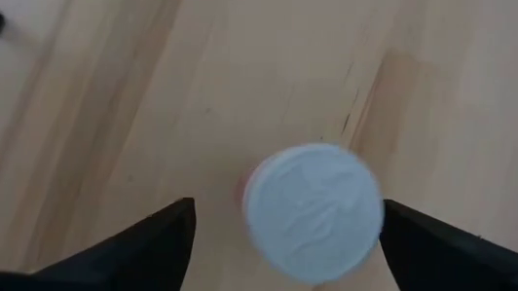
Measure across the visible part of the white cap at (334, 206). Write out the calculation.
True size ≈ 3.9 cm
Edge pixels: (251, 233), (379, 192)
Size in the image = √((379 - 251)² + (233 - 192)²) = 134 px
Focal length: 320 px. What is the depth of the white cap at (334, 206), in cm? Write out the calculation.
Distance = focal length · true size / size in the image = 320 · 3.9 / 134 = 9.3 cm
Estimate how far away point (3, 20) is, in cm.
15.0
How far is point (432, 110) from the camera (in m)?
0.175
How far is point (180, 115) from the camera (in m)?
0.158
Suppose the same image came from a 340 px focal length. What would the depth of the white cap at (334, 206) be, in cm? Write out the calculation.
Distance = focal length · true size / size in the image = 340 · 3.9 / 134 = 9.9 cm
